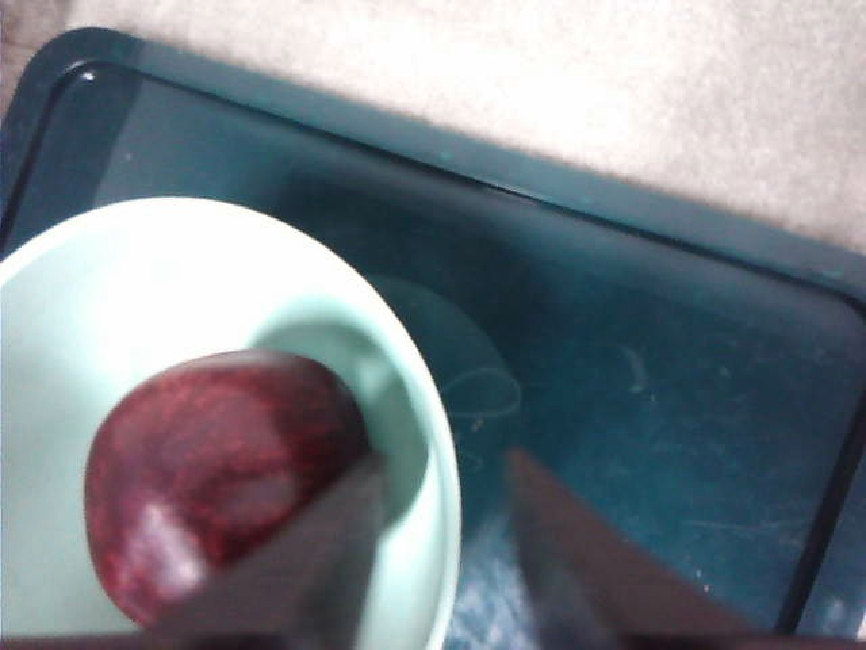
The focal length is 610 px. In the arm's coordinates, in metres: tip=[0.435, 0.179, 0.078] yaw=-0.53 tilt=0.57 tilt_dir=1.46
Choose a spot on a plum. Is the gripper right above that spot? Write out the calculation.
Plum: at (217, 475)
Going straight down, the gripper lands at: (448, 469)
Gap right in the picture ~ -0.035 m
Gap up in the picture ~ 0.000 m
Picture right, in the arm's axes = (cos(yaw), sin(yaw)) = (cos(-0.53), sin(-0.53)) = (0.863, -0.506)
Picture up, in the arm's axes = (-sin(yaw), cos(yaw)) = (0.506, 0.863)
Move = gap right * picture right + gap up * picture up = -0.035 * (0.863, -0.506) + 0.000 * (0.506, 0.863) = (-0.030, 0.018) m
New position = tip + move = (0.435, 0.179) + (-0.030, 0.018) = (0.405, 0.197) m
Length of the move = sqrt((-0.030)**2 + 0.018**2) = 0.035 m
Lined up (within 0.02 m)? 0.035 >= 0.02, so no
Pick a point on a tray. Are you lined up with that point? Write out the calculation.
Tray: at (650, 406)
Going straight down, the gripper lands at: (448, 469)
Gap right in the picture ~ 0.042 m
Gap up in the picture ~ 0.014 m
Picture right, in the arm's axes = (cos(yaw), sin(yaw)) = (cos(-0.53), sin(-0.53)) = (0.863, -0.506)
Picture up, in the arm's axes = (-sin(yaw), cos(yaw)) = (0.506, 0.863)
Move = gap right * picture right + gap up * picture up = 0.042 * (0.863, -0.506) + 0.014 * (0.506, 0.863) = (0.043, -0.009) m
New position = tip + move = (0.435, 0.179) + (0.043, -0.009) = (0.478, 0.170) m
Length of the move = sqrt(0.043**2 + (-0.009)**2) = 0.044 m
Lined up (within 0.02 m)? 0.044 >= 0.02, so no
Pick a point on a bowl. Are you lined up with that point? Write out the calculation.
Bowl: at (83, 339)
Going straight down, the gripper lands at: (448, 469)
Gap right in the picture ~ -0.086 m
Gap up in the picture ~ 0.028 m
Picture right, in the arm's axes = (cos(yaw), sin(yaw)) = (cos(-0.53), sin(-0.53)) = (0.863, -0.506)
Picture up, in the arm's axes = (-sin(yaw), cos(yaw)) = (0.506, 0.863)
Move = gap right * picture right + gap up * picture up = -0.086 * (0.863, -0.506) + 0.028 * (0.506, 0.863) = (-0.060, 0.068) m
New position = tip + move = (0.435, 0.179) + (-0.060, 0.068) = (0.375, 0.247) m
Length of the move = sqrt((-0.060)**2 + 0.068**2) = 0.091 m
Lined up (within 0.02 m)? 0.091 >= 0.02, so no
